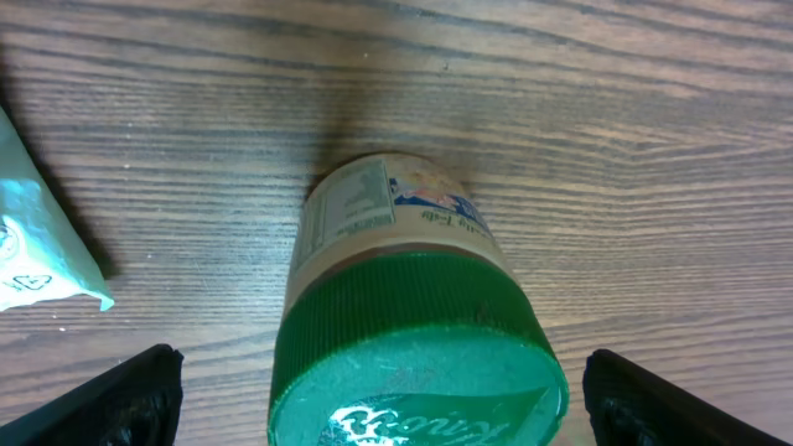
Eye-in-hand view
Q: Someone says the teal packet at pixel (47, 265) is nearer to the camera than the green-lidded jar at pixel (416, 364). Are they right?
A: No.
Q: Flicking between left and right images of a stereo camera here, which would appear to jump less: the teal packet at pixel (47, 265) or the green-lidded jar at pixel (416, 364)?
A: The teal packet.
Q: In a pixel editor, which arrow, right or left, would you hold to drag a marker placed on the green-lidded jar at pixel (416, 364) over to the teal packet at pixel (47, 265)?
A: Left.
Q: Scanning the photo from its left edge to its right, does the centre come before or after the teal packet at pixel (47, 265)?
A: After.
